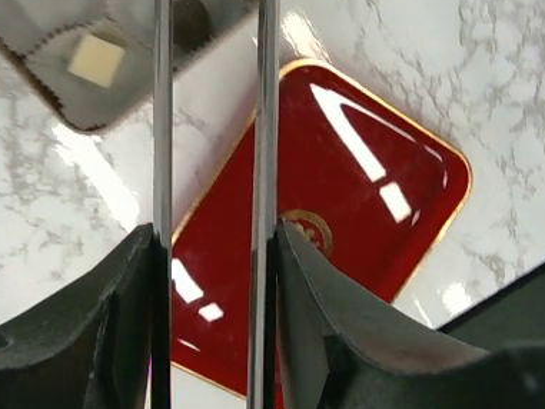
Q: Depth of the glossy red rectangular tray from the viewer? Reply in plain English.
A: It's roughly 408 millimeters from the lens.
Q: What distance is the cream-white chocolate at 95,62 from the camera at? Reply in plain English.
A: About 353 millimeters.
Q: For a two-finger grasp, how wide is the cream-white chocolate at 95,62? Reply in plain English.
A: 29 millimeters or so.
